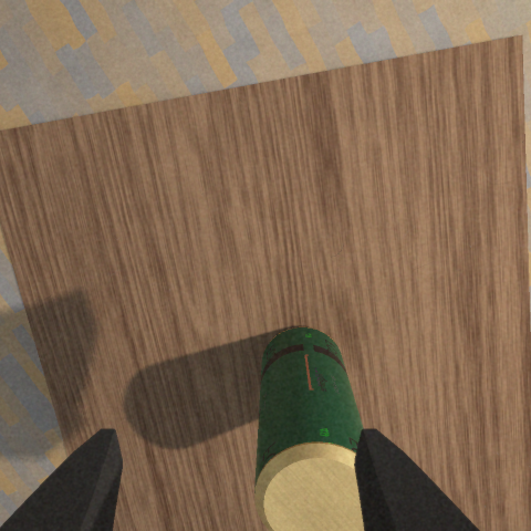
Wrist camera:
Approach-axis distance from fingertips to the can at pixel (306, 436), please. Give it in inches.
1.8 inches.
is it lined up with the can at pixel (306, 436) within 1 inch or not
No.
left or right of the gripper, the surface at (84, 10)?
Left.
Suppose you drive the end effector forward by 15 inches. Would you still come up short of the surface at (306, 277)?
No.
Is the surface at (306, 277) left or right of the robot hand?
Right.
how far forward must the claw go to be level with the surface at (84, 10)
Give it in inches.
9.5 inches.
